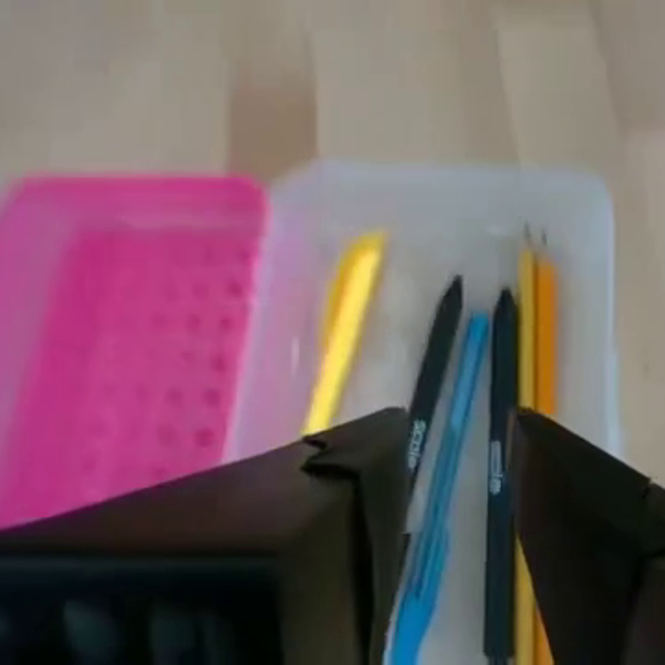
(1) Sorting by position in the frame with the highest in the image listed first, which of the black pen near 503,379 or the yellow highlighter near 355,279 comes first?
Solution: the yellow highlighter
(2) Which side of the yellow highlighter near 355,279, left or right in the image, would need padding to protect it from a sideways knock against the black pen near 503,379?
Solution: right
